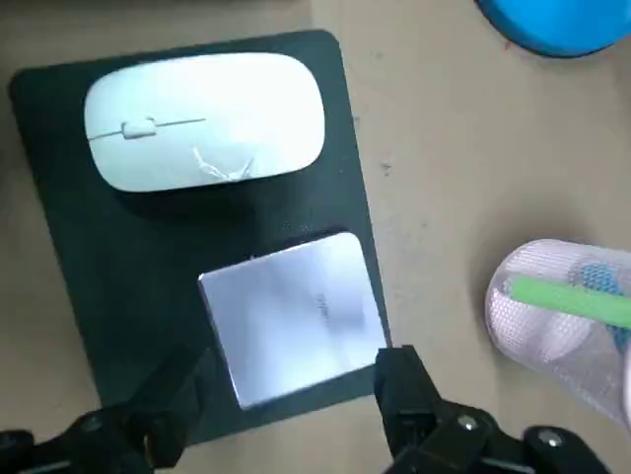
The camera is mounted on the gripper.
What is the maximum extent of the mouse?
Answer: 0.110 m
How far should the jaws open to grab the mouse?
Answer: 0.057 m
Tell me the distance from the camera to the mouse.
Answer: 0.173 m
distance from camera to the blue lamp?
Answer: 0.212 m
